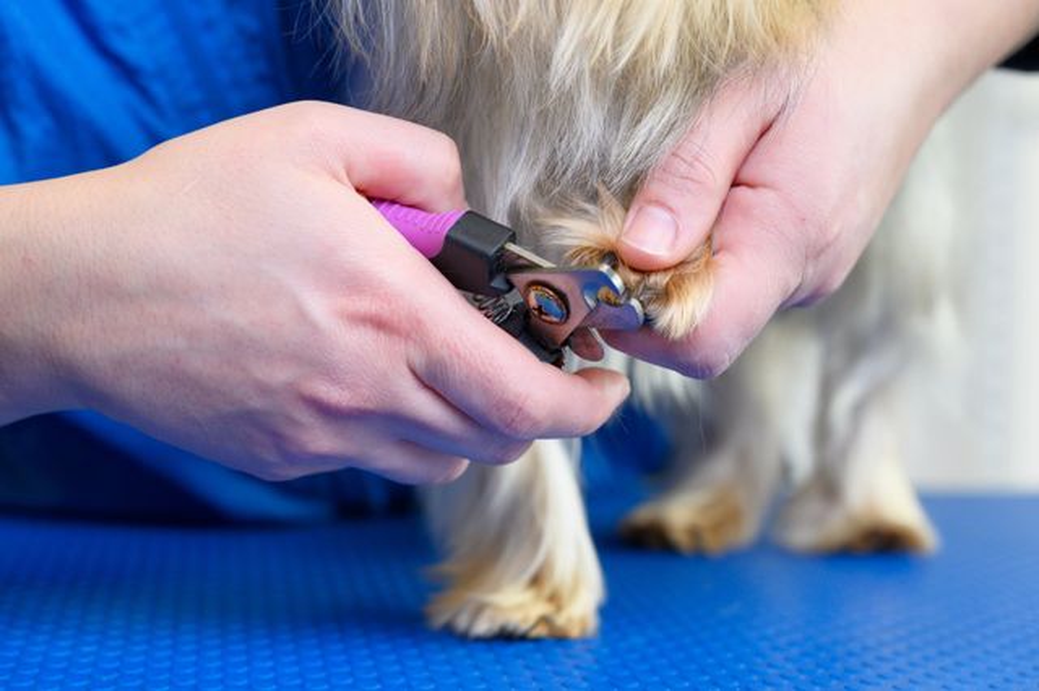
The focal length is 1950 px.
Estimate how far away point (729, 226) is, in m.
0.545
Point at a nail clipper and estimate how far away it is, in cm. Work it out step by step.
Location: (515, 278)
Endpoints: (372, 203), (638, 326)
Apparent size = √((638 − 372)² + (326 − 203)²) = 293 px
Real size ≈ 8.0 cm
Distance = focal length × real size / apparent size = 1950 × 8.0 / 293 = 53.2 cm
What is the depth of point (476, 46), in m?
0.558
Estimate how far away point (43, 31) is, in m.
0.686
